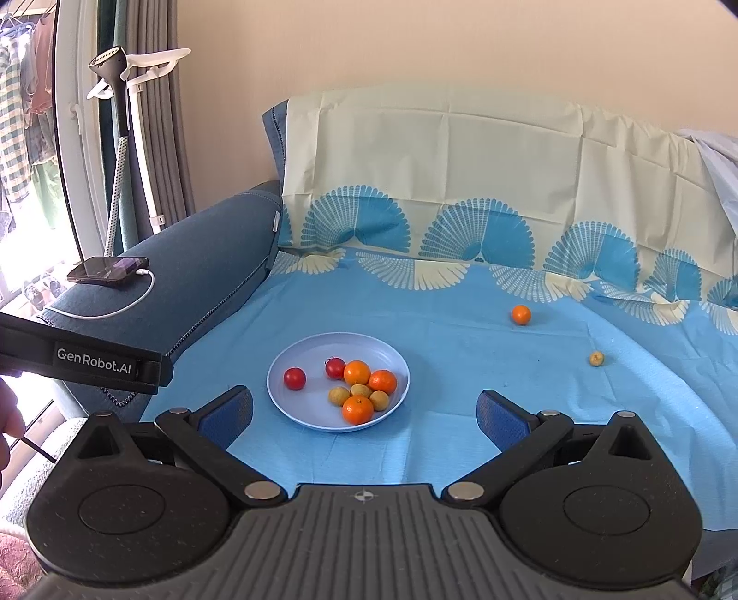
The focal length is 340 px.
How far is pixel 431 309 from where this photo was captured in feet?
2.089

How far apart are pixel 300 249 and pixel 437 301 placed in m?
0.359

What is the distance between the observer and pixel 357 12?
0.670 m

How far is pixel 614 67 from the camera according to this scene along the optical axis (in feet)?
1.842

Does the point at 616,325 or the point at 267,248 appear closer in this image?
the point at 616,325

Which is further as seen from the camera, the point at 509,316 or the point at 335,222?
the point at 335,222

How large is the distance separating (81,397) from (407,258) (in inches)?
27.16

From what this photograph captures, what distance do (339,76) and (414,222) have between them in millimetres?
469

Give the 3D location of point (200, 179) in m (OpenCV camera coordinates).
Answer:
(-0.578, -0.454, 1.050)

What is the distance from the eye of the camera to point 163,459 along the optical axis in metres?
0.076

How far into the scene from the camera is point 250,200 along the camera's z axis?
0.776 meters

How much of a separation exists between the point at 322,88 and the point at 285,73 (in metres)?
0.131

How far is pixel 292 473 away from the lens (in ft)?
1.159

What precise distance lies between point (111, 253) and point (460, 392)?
904 millimetres

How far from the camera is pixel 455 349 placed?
1.779 feet

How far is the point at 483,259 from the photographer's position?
0.757 meters

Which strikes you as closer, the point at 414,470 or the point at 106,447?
the point at 106,447

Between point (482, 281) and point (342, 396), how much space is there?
1.402 ft

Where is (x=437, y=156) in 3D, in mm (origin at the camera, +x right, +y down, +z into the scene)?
(157, -338, 702)

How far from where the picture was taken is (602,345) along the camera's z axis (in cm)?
52.1

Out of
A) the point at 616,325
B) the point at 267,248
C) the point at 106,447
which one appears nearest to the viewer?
the point at 106,447

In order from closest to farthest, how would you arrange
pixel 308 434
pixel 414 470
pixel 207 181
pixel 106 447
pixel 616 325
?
1. pixel 106 447
2. pixel 414 470
3. pixel 308 434
4. pixel 616 325
5. pixel 207 181

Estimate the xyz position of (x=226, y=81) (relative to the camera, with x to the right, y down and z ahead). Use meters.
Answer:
(-0.435, -0.713, 0.845)
